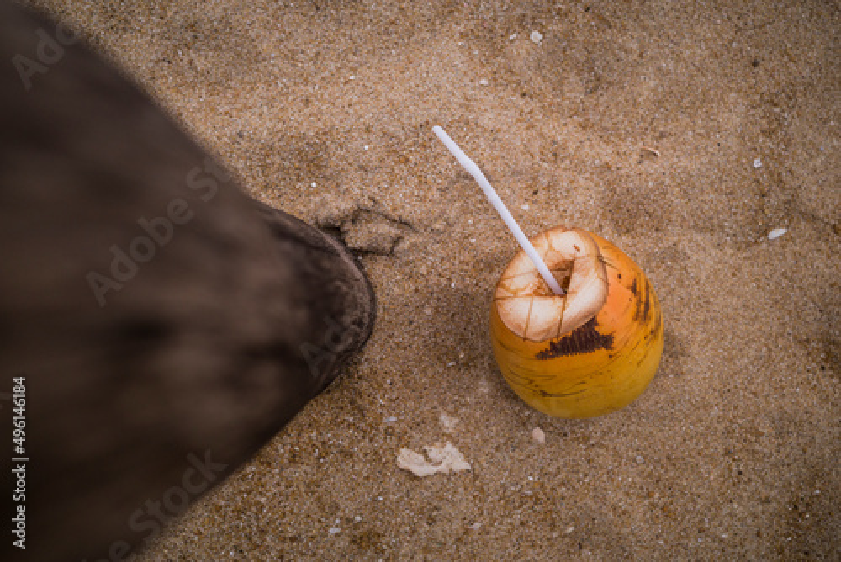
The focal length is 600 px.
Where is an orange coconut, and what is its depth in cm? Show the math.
Pixel: (576, 327)
Endpoints: (555, 227), (594, 414)
Span in pixels = sqrt((594 - 555)^2 + (414 - 227)^2) = 191 px
True span ≈ 18.1 cm
Depth = focal length * true span / span in pixels = 600 * 18.1 / 191 = 56.9 cm
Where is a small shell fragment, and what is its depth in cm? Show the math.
Pixel: (436, 460)
Endpoints: (397, 461), (465, 460)
Span in pixels = sqrt((465 - 397)^2 + (461 - 460)^2) = 68 px
True span ≈ 8.3 cm
Depth = focal length * true span / span in pixels = 600 * 8.3 / 68 = 73.2 cm
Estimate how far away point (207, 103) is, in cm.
80.4
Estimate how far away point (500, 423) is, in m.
0.75
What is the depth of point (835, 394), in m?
0.76
